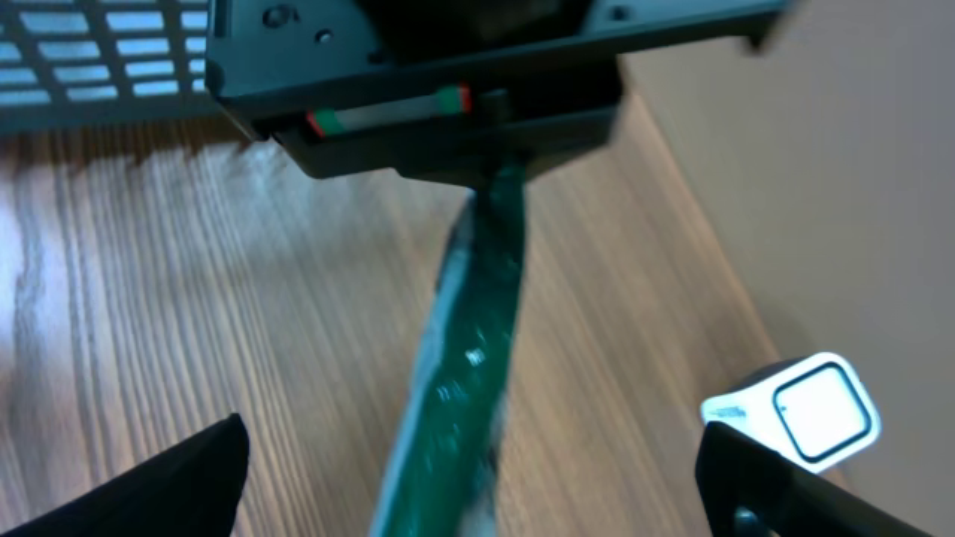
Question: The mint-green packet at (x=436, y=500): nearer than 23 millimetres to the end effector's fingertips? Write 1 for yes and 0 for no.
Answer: 1

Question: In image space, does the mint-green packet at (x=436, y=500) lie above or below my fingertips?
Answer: below

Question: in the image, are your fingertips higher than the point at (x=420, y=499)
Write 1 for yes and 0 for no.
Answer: 1

